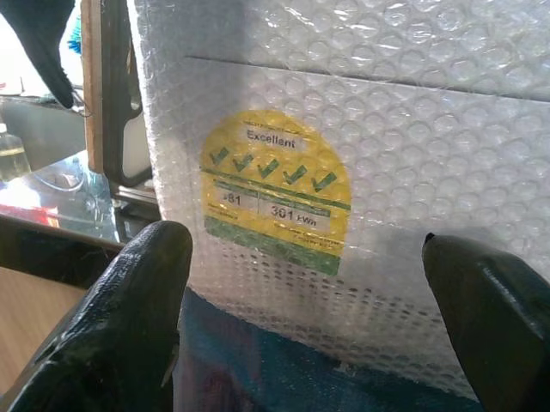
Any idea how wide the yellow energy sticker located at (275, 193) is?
3.3 inches or so.

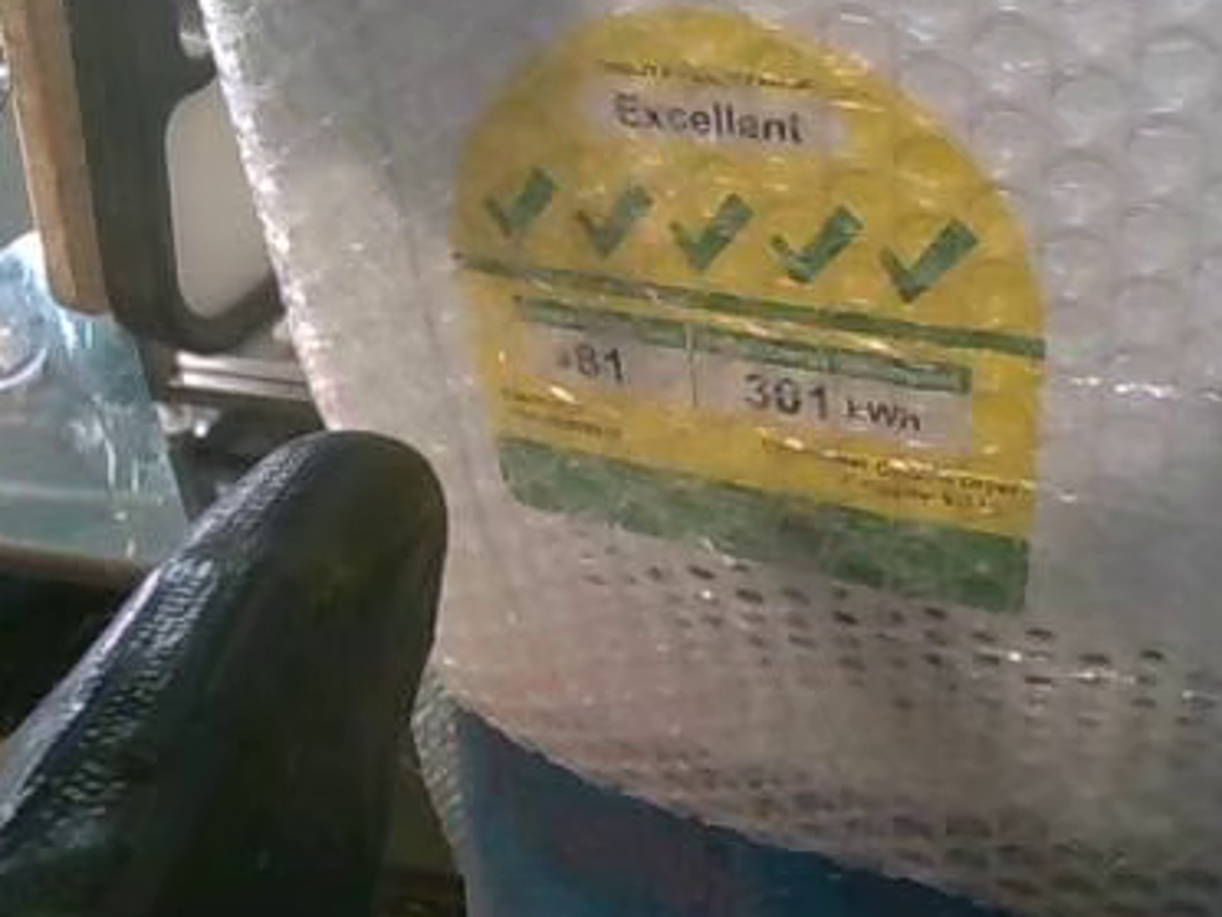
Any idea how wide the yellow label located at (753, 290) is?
3.2 inches or so.

